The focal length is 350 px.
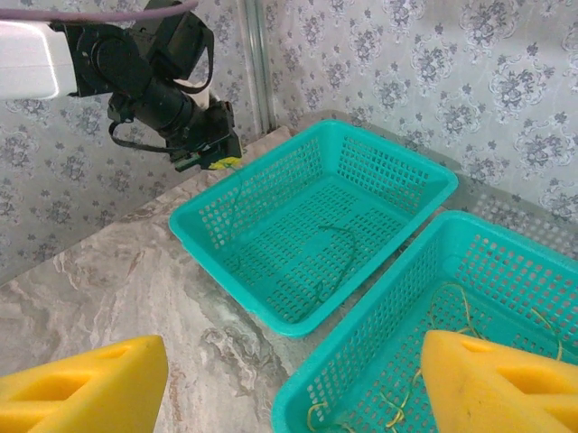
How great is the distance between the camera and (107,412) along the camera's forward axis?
6.7cm

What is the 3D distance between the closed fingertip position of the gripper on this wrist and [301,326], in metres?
0.277

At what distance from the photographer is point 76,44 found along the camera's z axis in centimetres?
28.5

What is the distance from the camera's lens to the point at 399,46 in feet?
1.685

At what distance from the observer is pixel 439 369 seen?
0.279 feet

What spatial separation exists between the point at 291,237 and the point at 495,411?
0.518 metres

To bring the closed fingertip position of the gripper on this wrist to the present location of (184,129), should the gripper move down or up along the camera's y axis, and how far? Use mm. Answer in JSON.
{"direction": "up", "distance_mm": 138}

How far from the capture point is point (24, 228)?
592mm

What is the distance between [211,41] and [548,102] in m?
0.404

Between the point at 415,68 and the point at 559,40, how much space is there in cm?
17.5

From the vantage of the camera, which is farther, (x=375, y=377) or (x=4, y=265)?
(x=4, y=265)

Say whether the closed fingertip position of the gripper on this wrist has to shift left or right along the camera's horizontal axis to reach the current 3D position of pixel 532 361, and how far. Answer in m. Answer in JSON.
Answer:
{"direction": "right", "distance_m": 0.049}

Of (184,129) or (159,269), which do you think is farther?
(159,269)

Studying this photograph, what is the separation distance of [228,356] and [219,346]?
1.9 cm

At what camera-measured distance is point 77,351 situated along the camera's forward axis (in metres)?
0.467

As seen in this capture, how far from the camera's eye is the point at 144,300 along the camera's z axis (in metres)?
0.517

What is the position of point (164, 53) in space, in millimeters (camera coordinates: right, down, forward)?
(-131, -171, 366)

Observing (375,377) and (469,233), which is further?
(469,233)

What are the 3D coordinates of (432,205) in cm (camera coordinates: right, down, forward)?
(19.0, -1.6, 47.1)

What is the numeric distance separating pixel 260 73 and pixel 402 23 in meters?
0.347

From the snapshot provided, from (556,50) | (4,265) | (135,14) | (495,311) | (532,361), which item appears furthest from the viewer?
(4,265)

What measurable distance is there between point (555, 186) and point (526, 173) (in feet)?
0.121

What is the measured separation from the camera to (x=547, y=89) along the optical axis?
1.341ft

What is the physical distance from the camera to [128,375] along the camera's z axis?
7.5 centimetres

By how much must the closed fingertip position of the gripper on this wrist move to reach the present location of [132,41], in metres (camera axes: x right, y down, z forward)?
(-0.144, -0.194, 0.223)

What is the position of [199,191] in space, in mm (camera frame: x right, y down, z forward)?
(-176, -49, 681)

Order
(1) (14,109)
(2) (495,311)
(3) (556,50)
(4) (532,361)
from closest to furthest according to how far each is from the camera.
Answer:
(4) (532,361) < (3) (556,50) < (2) (495,311) < (1) (14,109)
